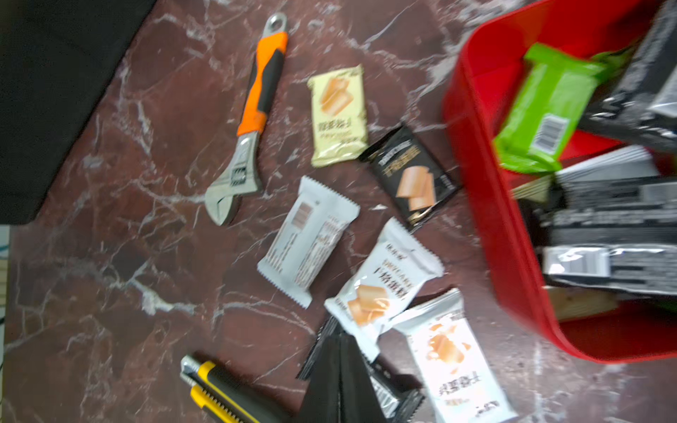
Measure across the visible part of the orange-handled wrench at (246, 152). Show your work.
Physical size ≈ 18.6 cm
Endpoints: (222, 224), (288, 34)
Size in pixels = √((288 - 222)² + (224 - 34)²) = 201 px
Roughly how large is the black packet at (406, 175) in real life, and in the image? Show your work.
Physical size ≈ 6.8 cm
Endpoints: (377, 141), (436, 209)
Size in pixels = √((436 - 377)² + (209 - 141)²) = 90 px
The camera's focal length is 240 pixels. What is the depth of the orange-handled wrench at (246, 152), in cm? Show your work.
Distance = focal length · physical size / size in pixels = 240 · 18.6 / 201 = 22.2 cm
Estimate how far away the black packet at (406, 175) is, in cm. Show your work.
Distance = focal length · physical size / size in pixels = 240 · 6.8 / 90 = 18.1 cm
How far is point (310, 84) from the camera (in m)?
0.22
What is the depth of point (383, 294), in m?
0.18
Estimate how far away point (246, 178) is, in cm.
22.2
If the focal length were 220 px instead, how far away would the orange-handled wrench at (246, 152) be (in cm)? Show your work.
Distance = focal length · physical size / size in pixels = 220 · 18.6 / 201 = 20.4 cm
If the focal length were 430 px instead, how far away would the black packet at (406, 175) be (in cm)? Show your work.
Distance = focal length · physical size / size in pixels = 430 · 6.8 / 90 = 32.5 cm
